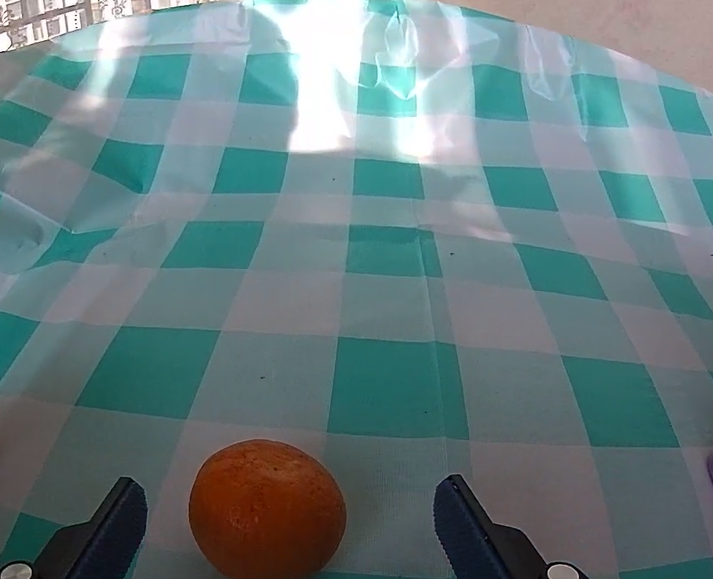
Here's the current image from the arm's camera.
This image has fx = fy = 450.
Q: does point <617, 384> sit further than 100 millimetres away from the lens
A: Yep.
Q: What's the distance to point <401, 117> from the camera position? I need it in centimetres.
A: 40.7 centimetres, roughly.
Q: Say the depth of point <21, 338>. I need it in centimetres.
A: Estimated at 20.1 centimetres.
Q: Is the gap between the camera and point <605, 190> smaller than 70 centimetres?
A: Yep.
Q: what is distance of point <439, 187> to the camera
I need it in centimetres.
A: Its depth is about 36.5 centimetres.
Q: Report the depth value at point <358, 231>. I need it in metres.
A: About 0.303 metres from the camera.
